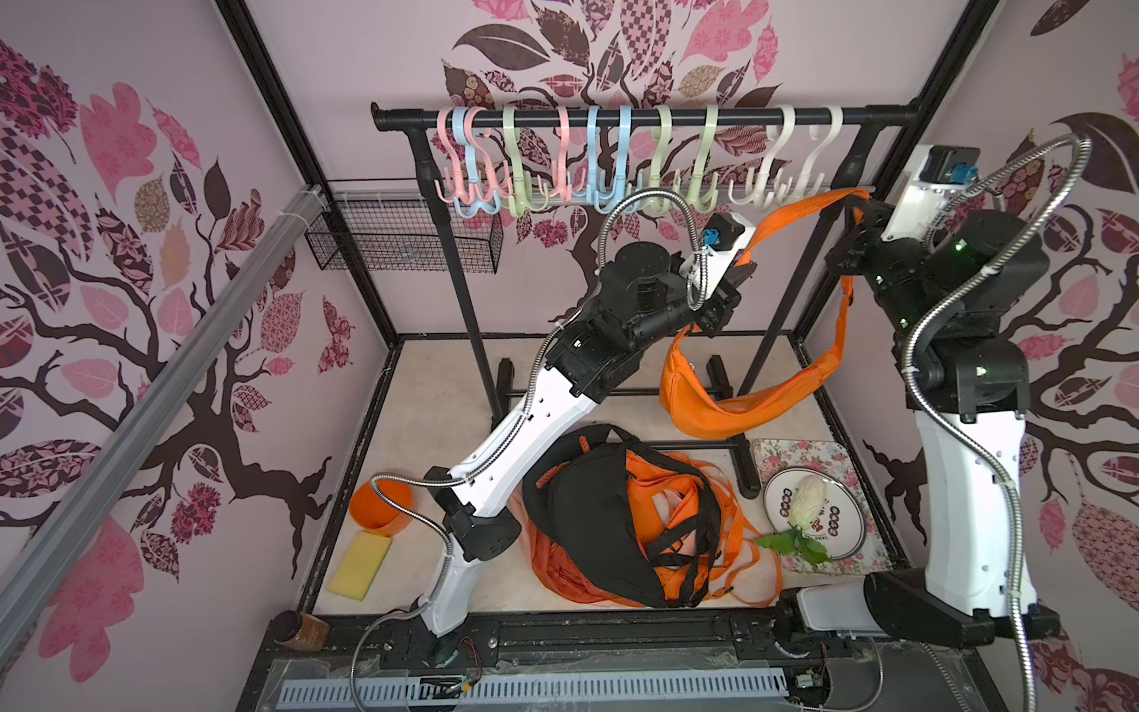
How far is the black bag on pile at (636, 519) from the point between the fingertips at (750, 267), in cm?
53.7
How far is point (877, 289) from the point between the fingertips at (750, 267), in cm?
15.1
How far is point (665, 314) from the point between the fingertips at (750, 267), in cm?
16.0
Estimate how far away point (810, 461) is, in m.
0.97
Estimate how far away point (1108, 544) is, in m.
0.56
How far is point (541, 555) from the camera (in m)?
0.78
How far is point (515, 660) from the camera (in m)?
0.73
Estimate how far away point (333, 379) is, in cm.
99.9
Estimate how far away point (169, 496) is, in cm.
59.4
